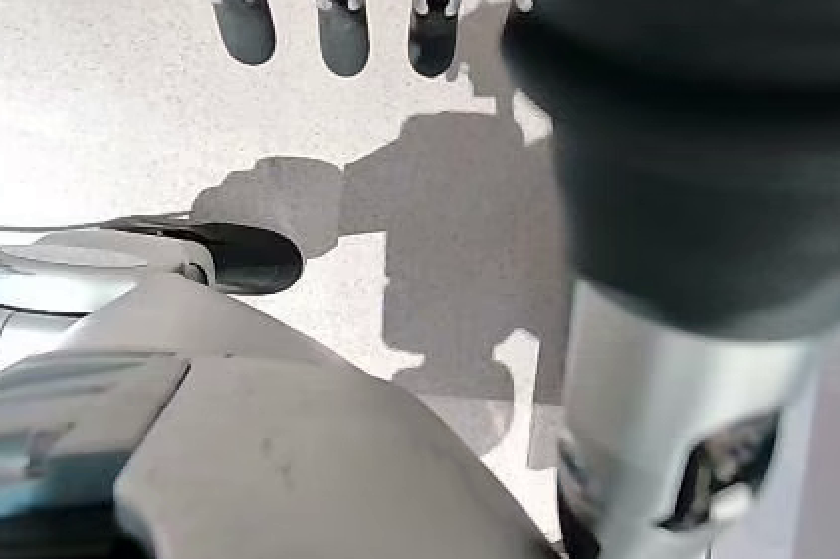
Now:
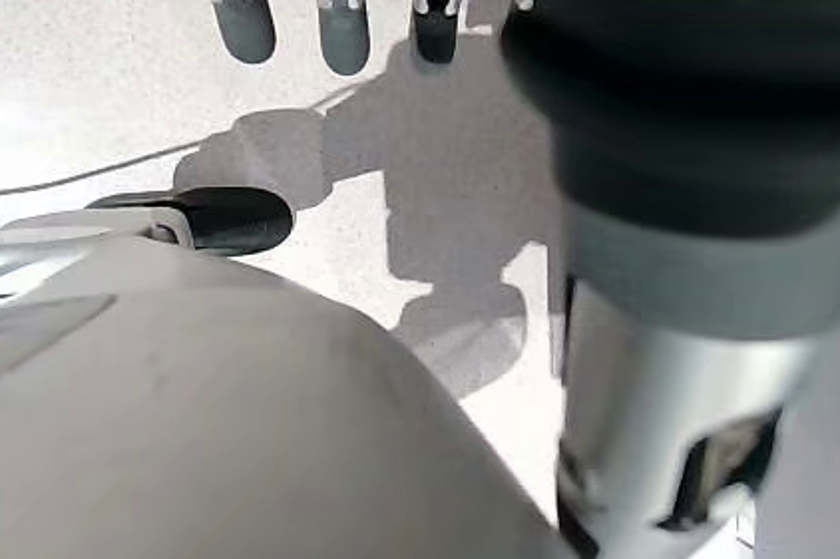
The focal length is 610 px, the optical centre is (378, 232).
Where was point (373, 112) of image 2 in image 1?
[396, 177]
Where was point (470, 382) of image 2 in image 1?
hidden
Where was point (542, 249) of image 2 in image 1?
[535, 338]
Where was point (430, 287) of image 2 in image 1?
[423, 358]
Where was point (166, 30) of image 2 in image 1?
[215, 69]
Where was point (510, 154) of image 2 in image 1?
[520, 239]
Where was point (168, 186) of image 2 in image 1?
[184, 213]
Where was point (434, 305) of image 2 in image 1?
[424, 376]
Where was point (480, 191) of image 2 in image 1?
[486, 271]
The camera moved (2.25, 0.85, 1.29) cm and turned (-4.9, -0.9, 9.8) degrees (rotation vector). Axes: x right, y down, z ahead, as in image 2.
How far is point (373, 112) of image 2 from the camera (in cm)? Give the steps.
Same point in image 1: (396, 177)
Lens distortion: small
Corrected for the turn = (396, 177) rotated by (4.9, 0.9, -9.8) degrees = (392, 121)
Parallax in x = 392 - 373 = 19 px
Pixels from centre = 392 - 378 = 14 px
Depth = (focal length × move right - pixels from centre × move ahead) / parallax = (610 × 2.25 - 14 × 1.29) / 19 = (1372.5 - 18.06) / 19 = 1354.44 / 19 = 71.3 cm
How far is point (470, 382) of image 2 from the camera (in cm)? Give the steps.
Same point in image 1: hidden, so can't triangulate
Depth ≈ 76.4 cm
